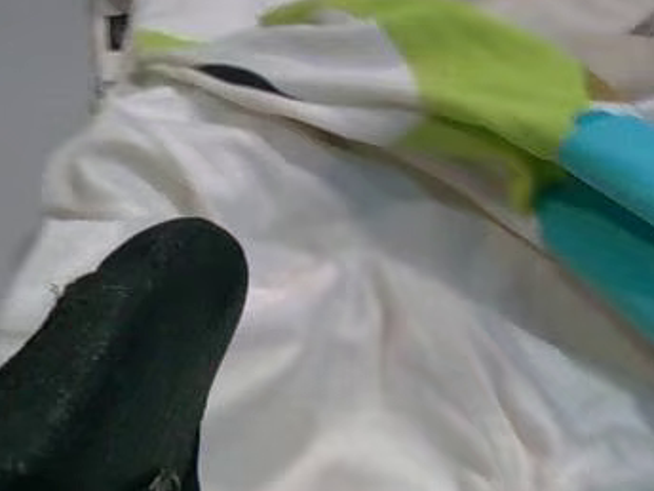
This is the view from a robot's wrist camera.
Compare the depth of point [554, 463] and point [170, 465]; which is closer to the camera?

Between point [170, 465] and point [554, 463], the nearer to the camera turns out to be point [170, 465].

From where this photo was taken, how far away is point [597, 343] (metres)?

The depth at point [597, 343] is 0.206 metres.

Estimate the distance between the camera and point [601, 488]. (Unit: metres)

The estimated depth of point [601, 488] from the camera is 0.188 metres.

How far do you reckon point [597, 343] is from point [510, 248] (metres)?

The 3D distance between point [597, 343] and point [510, 248] comes to 0.036 metres.

how far away is point [510, 248] from the camera in this shot
(Unit: metres)

The depth of point [510, 248] is 0.221 metres.

Would point [291, 35] be more than 0.36 metres from the camera in this shot? Return a boolean.

false

